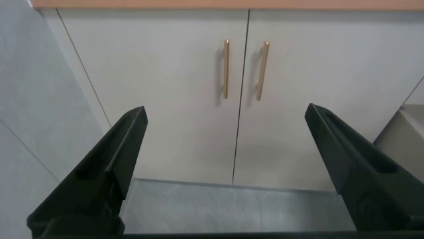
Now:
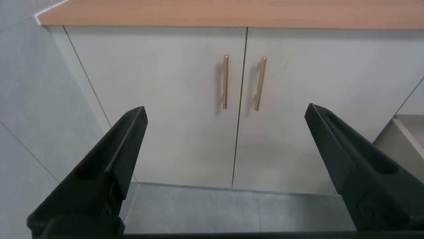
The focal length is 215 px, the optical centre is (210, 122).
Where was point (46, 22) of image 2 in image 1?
[38, 4]
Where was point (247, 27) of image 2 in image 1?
[249, 8]
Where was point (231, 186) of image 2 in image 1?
[231, 183]
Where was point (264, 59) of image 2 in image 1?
[267, 44]
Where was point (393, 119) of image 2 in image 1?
[399, 111]
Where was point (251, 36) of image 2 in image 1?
[253, 18]
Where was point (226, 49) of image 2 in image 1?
[227, 33]
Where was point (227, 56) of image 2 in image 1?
[228, 41]
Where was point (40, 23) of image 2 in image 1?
[31, 5]
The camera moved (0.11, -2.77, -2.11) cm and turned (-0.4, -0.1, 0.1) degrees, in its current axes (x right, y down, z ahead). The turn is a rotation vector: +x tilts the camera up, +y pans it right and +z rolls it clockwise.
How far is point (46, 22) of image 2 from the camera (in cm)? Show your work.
In image 1: (38, 4)
Lens distortion: too large to triangulate
Depth ≈ 44.0 cm
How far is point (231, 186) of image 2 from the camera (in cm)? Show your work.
In image 1: (231, 183)
Lens distortion: small
With the camera's turn undone = (231, 183) rotated by (0.4, 0.1, -0.1) degrees = (231, 181)
Parallax in y = 181 − 186 = -5 px, too small to triangulate
Depth ≈ 86.7 cm
